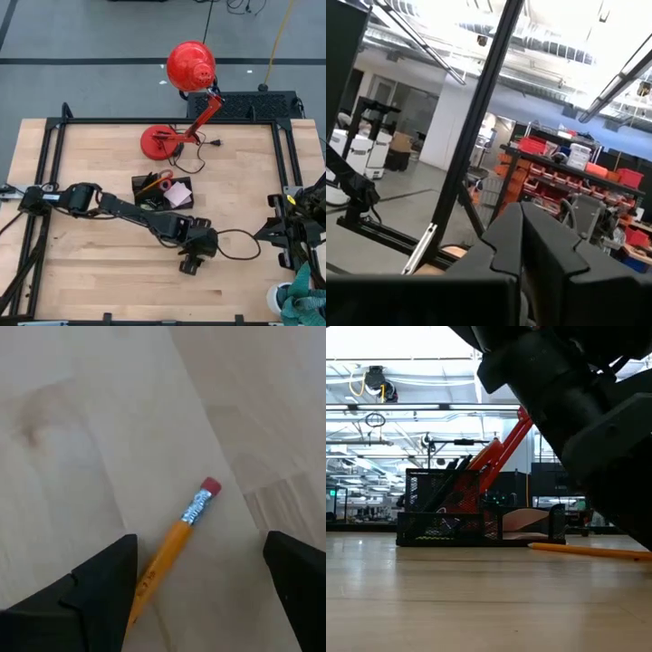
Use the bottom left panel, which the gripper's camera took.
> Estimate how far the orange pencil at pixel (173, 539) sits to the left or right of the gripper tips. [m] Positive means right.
-0.010
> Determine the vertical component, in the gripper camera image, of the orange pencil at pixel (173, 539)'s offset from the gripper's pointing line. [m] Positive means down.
-0.020
